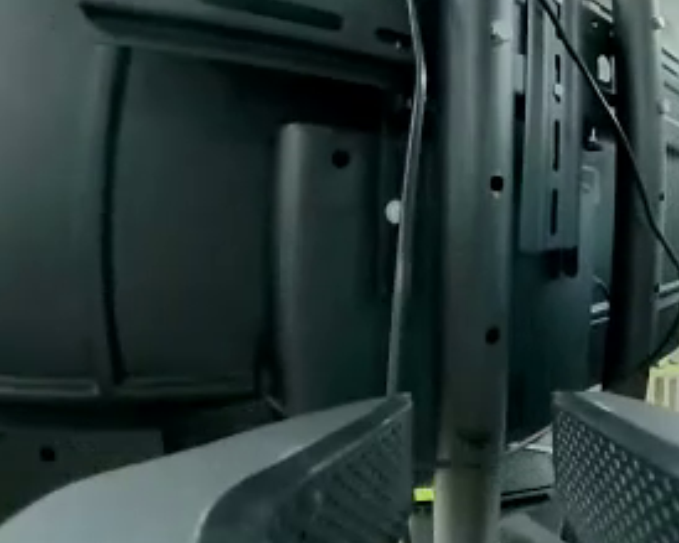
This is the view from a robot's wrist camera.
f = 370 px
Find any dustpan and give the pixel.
Dustpan not visible
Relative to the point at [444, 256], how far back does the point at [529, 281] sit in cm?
About 13.2 cm
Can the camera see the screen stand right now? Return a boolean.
True
